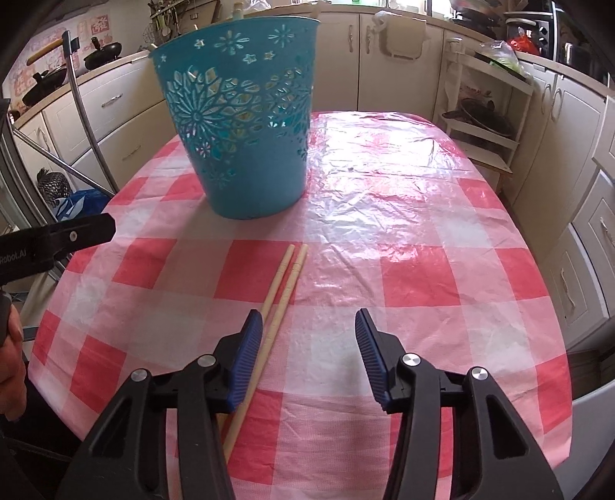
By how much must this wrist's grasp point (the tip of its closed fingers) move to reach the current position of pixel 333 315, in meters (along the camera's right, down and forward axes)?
(0.014, -0.002, 0.011)

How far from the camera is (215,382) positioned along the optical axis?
0.068 meters

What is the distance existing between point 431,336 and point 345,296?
0.200 feet

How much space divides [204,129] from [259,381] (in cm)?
16.0

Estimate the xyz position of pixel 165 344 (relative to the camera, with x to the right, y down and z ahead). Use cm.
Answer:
(-9.5, 5.6, 12.7)

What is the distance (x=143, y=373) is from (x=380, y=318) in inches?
5.00

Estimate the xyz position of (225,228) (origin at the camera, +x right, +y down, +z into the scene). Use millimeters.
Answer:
(-72, -25, 195)

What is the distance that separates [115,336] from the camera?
12.6 centimetres

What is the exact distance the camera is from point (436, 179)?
230 mm

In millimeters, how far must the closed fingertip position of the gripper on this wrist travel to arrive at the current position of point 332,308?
20

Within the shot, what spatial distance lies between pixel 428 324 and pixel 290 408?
96 mm

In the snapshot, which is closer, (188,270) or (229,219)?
(188,270)

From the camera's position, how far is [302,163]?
7.53 inches

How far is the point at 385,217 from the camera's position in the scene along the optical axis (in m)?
0.195

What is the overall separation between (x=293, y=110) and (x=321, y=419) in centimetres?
18.9

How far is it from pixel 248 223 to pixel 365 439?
0.592 ft

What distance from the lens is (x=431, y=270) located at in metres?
0.156

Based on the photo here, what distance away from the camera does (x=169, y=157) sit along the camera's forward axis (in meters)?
0.297

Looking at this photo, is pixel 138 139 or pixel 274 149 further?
pixel 138 139

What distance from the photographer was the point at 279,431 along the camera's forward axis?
97 mm

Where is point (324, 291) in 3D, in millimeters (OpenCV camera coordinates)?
(10, 21, 152)

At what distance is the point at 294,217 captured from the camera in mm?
199

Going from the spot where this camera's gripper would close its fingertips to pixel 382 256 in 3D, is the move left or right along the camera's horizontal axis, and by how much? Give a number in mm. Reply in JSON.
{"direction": "right", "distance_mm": 52}

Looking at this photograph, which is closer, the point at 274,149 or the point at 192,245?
the point at 274,149

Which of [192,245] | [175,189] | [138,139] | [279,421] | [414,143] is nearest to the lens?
[279,421]

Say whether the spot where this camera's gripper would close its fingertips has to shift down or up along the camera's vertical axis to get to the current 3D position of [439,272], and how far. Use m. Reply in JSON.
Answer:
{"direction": "up", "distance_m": 0.026}

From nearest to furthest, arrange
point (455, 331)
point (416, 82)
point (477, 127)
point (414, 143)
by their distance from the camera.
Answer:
point (455, 331) → point (414, 143) → point (477, 127) → point (416, 82)
